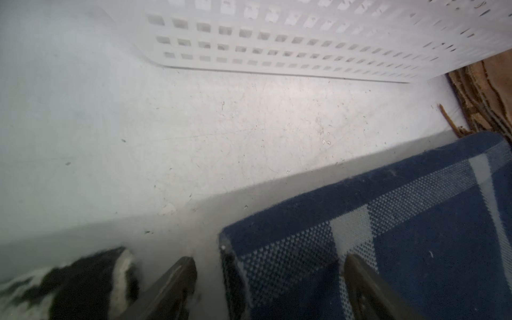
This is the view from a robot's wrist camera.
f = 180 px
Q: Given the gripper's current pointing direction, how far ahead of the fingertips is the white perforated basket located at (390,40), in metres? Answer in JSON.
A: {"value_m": 0.074}
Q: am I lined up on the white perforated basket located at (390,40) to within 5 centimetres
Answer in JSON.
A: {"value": false}
